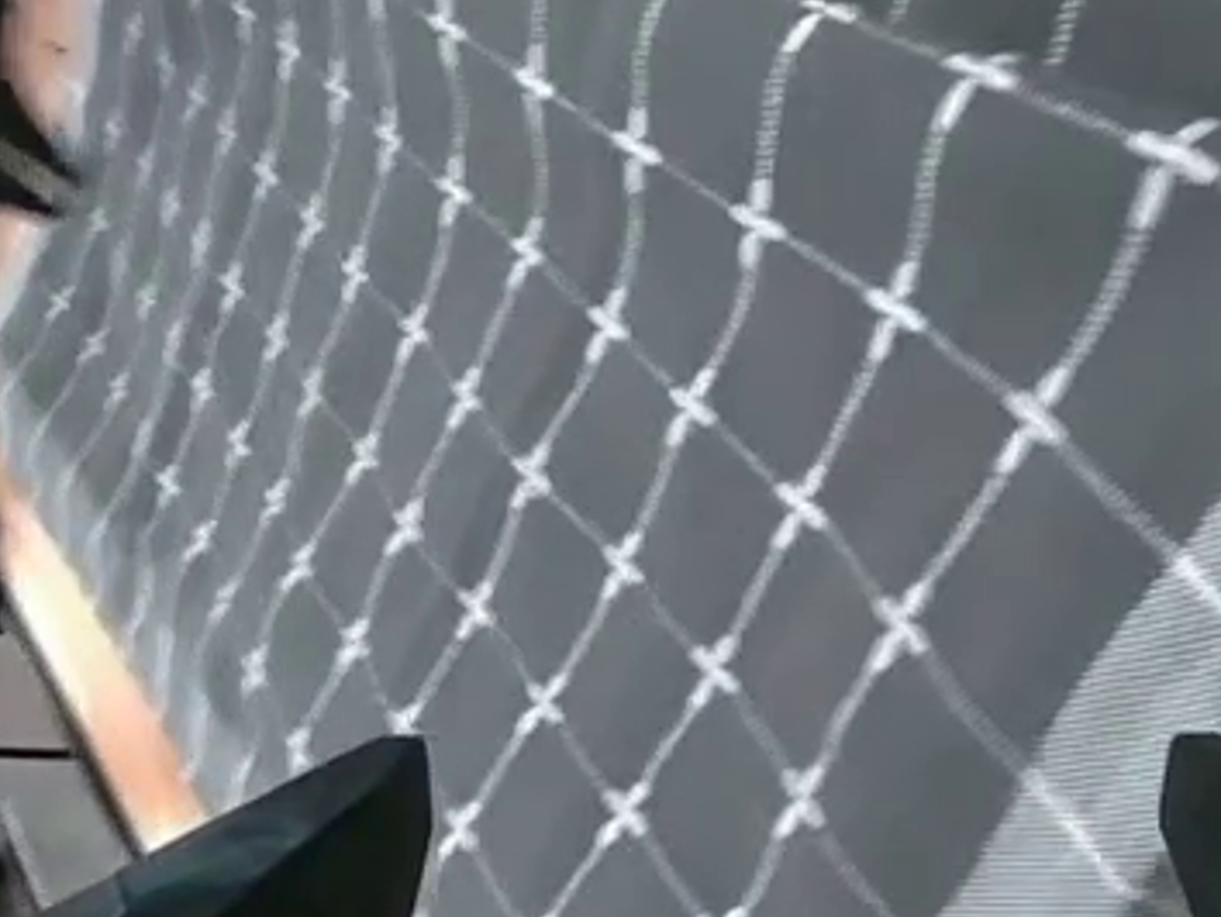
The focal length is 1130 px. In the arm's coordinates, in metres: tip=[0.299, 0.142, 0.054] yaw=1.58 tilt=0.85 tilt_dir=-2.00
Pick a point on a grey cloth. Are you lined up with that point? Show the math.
Grey cloth: pixel (719, 401)
Spot straight below the gripper: (1055, 729)
Error right in the picture ≈ -0.071 m
Error up in the picture ≈ 0.049 m
Picture right, in the arm's axes = (cos(yaw), sin(yaw)) = (cos(1.58), sin(1.58)) = (-0.009, 1.000)
Picture up, in the arm's axes = (-sin(yaw), cos(yaw)) = (-1.000, -0.009)
Move = error right × picture right + error up × picture up = -0.071 × (-0.009, 1.000) + 0.049 × (-1.000, -0.009) = (-0.048, -0.071) m
New position = tip + move = (0.299, 0.142) + (-0.048, -0.071) = (0.251, 0.071) m
Length of the move = √((-0.048)² + (-0.071)²) = 0.086 m
Lined up (within 0.02 m)? 0.086 ≥ 0.02, so no
